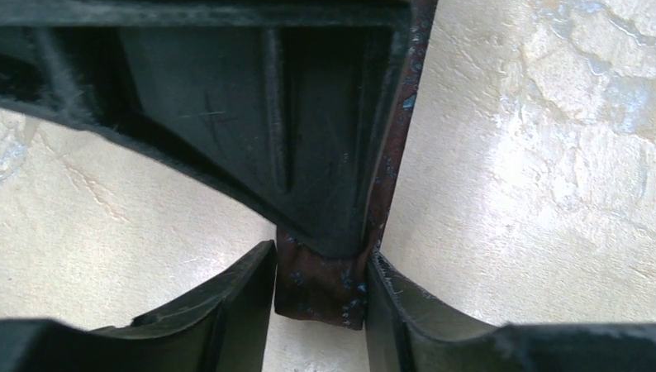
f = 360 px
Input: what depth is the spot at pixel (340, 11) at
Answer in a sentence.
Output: The camera is separated from the spot at pixel (340, 11) by 59 millimeters.
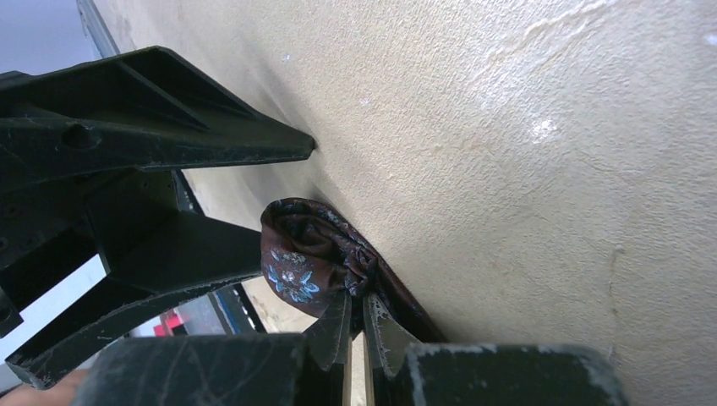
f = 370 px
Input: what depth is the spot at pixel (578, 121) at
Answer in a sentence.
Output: The camera is separated from the spot at pixel (578, 121) by 77 millimeters.
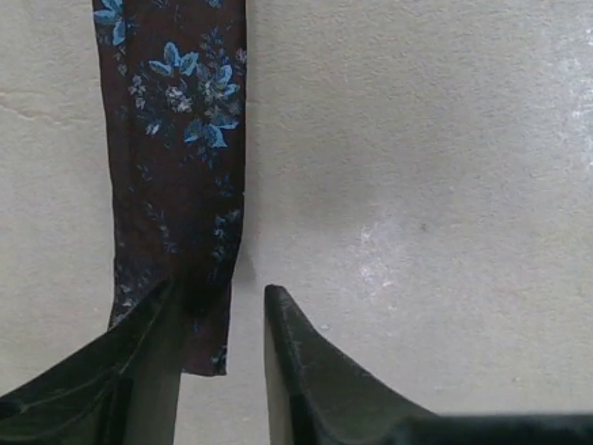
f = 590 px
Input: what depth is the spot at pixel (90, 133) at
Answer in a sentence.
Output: The camera is separated from the spot at pixel (90, 133) by 163 millimeters.
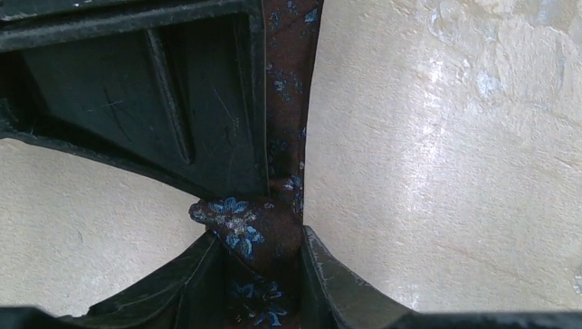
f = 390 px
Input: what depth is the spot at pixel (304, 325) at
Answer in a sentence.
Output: The camera is separated from the spot at pixel (304, 325) by 121 millimeters.
